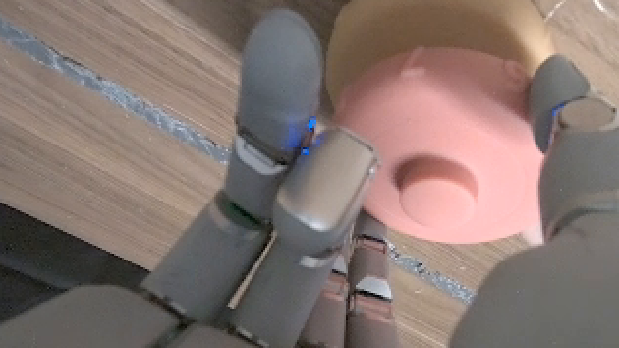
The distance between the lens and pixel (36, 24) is 25.0 cm.
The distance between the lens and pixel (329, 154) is 9.4 cm.
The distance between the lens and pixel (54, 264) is 44.6 cm.
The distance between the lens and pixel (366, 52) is 15.9 cm.
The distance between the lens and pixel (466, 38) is 14.2 cm.
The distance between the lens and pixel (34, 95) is 29.8 cm.
